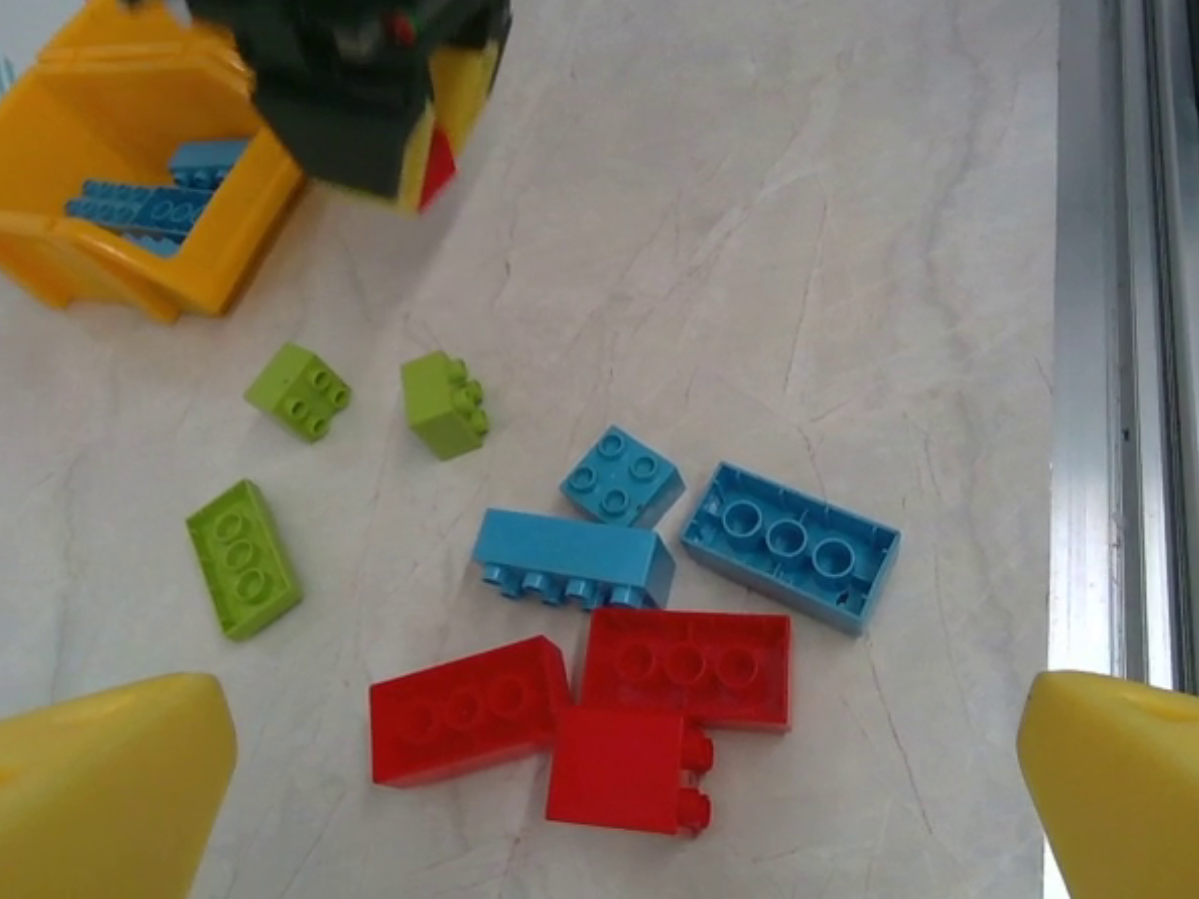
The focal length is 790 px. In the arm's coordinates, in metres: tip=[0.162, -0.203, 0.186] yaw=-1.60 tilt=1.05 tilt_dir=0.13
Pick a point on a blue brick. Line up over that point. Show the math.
Blue brick: pixel (772, 537)
Going straight down, the gripper lands at: (780, 838)
Gap right in the picture ~ 0.008 m
Gap up in the picture ~ 0.087 m
Picture right, in the arm's axes = (cos(yaw), sin(yaw)) = (cos(-1.60), sin(-1.60)) = (-0.029, -1.000)
Picture up, in the arm's axes = (-sin(yaw), cos(yaw)) = (1.000, -0.029)
Move = gap right * picture right + gap up * picture up = 0.008 * (-0.029, -1.000) + 0.087 * (1.000, -0.029) = (0.087, -0.011) m
Target = tip + move = (0.162, -0.203) + (0.087, -0.011) = (0.249, -0.214) m
Distance to move = sqrt(0.087**2 + (-0.011)**2) = 0.088 m
Lined up before moving (within 0.02 m)? 0.088 >= 0.02, so no
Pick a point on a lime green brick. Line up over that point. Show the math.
Lime green brick: pixel (242, 557)
Going straight down, the gripper lands at: (780, 838)
Gap right in the picture ~ -0.207 m
Gap up in the picture ~ 0.108 m
Picture right, in the arm's axes = (cos(yaw), sin(yaw)) = (cos(-1.60), sin(-1.60)) = (-0.029, -1.000)
Picture up, in the arm's axes = (-sin(yaw), cos(yaw)) = (1.000, -0.029)
Move = gap right * picture right + gap up * picture up = -0.207 * (-0.029, -1.000) + 0.108 * (1.000, -0.029) = (0.114, 0.204) m
Target = tip + move = (0.162, -0.203) + (0.114, 0.204) = (0.276, 0.001) m
Distance to move = sqrt(0.114**2 + 0.204**2) = 0.234 m
Lined up before moving (within 0.02 m)? 0.234 >= 0.02, so no
